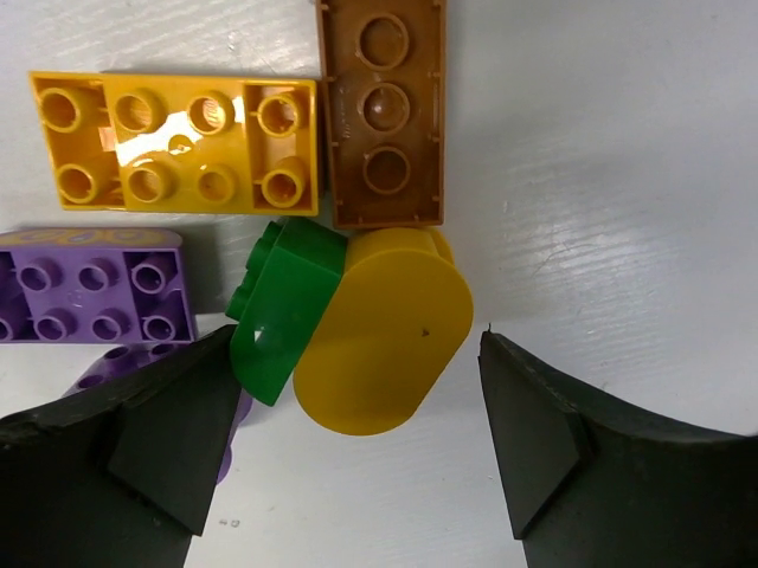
1. Which sideways direction is away from the green brick seen at (282, 308) for the gripper, left or right?
right
2. What should the robot do to move the brown brick seen at (381, 113) to where the green brick seen at (282, 308) is? Give the distances along the camera's left/right, up/down and forward/back.
left by 26 mm, then down by 51 mm, then back by 3 mm
